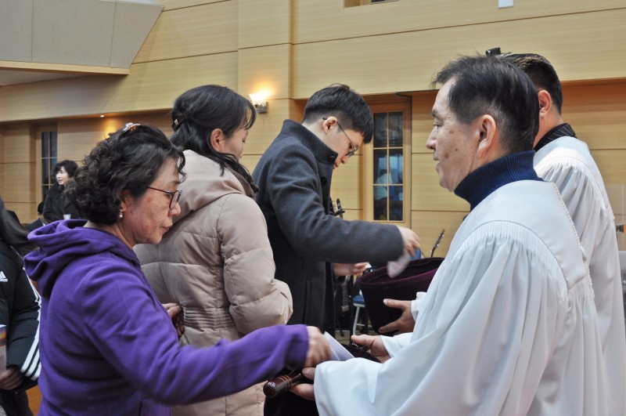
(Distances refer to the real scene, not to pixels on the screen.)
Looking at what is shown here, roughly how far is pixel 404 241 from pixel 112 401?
3.23 ft

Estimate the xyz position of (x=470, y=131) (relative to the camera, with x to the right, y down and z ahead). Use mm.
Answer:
(330, -161, 1303)

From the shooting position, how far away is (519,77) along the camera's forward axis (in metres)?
1.28

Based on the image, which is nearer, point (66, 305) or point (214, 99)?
point (66, 305)

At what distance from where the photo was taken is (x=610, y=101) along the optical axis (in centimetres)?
589

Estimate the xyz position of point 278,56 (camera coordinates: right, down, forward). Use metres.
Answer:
(-0.41, -1.79, 7.34)

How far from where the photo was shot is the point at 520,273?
110 centimetres

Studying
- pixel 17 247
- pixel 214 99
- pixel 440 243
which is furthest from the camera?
pixel 440 243

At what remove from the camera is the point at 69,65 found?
8.64 meters

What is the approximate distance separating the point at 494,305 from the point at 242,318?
907mm

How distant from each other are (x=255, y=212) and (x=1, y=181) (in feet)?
33.1

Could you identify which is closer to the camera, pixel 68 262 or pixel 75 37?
pixel 68 262

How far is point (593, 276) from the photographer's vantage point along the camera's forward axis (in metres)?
1.76

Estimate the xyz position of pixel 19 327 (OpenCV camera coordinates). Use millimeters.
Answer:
(-1097, 444, 2320)

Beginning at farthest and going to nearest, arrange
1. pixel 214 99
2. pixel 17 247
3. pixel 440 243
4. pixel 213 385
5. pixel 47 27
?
pixel 47 27
pixel 440 243
pixel 17 247
pixel 214 99
pixel 213 385

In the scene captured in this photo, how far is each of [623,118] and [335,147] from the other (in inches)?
178

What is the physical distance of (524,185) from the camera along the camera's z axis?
1.23 m

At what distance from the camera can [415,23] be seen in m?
6.59

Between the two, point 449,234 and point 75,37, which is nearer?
point 449,234

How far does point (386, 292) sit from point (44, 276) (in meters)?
1.03

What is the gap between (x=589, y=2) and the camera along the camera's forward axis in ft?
18.8

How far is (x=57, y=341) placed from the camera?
1.29 meters

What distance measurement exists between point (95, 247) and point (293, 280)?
3.33 feet
